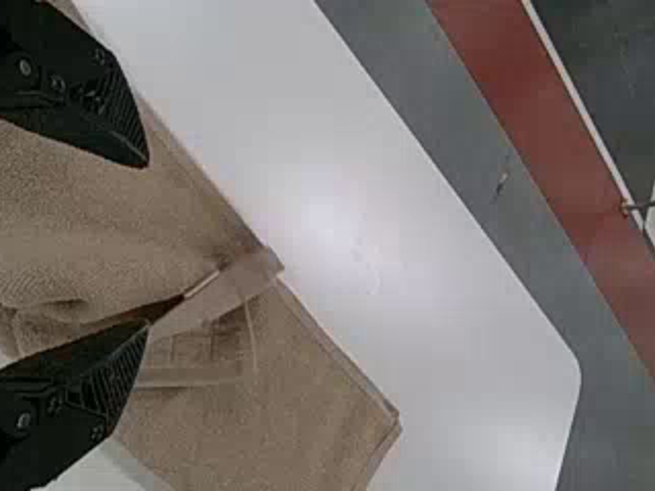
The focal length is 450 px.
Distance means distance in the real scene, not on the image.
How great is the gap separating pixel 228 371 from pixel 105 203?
14.1 cm

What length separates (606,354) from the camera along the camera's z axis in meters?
2.65

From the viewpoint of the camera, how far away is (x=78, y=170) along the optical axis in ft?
0.91

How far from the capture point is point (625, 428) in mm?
2713

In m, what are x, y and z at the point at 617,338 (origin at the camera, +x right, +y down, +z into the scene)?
(1.768, 0.570, 2.767)

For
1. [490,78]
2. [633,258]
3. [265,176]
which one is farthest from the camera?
[633,258]

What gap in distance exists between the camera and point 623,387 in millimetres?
2752

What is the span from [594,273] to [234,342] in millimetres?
2874

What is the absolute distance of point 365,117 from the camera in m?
0.47

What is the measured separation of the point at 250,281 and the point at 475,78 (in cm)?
213.9

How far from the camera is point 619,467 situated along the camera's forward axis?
8.563ft

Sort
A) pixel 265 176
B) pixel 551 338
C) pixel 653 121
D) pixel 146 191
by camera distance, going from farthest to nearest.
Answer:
pixel 653 121
pixel 551 338
pixel 265 176
pixel 146 191

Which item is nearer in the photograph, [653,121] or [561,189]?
[561,189]

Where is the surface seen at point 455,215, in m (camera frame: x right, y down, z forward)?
(0.153, -0.036, 0.540)

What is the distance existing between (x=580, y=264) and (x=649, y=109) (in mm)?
1996

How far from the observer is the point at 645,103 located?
3.60m

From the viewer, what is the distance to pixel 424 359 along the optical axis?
47.7 cm

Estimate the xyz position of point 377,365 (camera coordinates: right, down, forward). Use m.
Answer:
(0.048, 0.116, 0.434)

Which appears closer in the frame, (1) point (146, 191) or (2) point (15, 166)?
(2) point (15, 166)

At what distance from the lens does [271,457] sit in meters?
0.34

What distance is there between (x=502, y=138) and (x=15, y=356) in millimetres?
2305

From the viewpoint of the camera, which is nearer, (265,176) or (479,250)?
(265,176)

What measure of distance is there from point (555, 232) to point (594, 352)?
0.75 m
